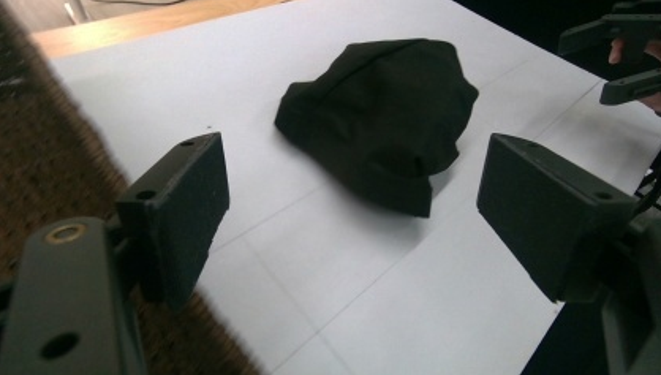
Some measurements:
Distance of the black cloth at (380, 111) from the lens?
Answer: 279 mm.
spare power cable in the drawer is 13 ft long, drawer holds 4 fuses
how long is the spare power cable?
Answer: The spare power cable is 13 ft long.
What's the as-the-crow-flies distance from the surface at (459, 328) to the black cloth at (380, 111)?
Answer: 174 mm.
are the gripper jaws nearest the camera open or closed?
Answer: open, holding nothing
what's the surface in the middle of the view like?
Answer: flat white surface with faint lines
Estimate how far from the lens the surface at (399, 336) is.
Answer: 234 mm.
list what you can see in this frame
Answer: A crumpled black cloth, two dark gripper jaws, a brown textured material on the left, and part of another gripper with a hand at the upper right.
Measure the surface at (600, 151) to the surface at (249, 238), straight line.
Answer: 413 mm.
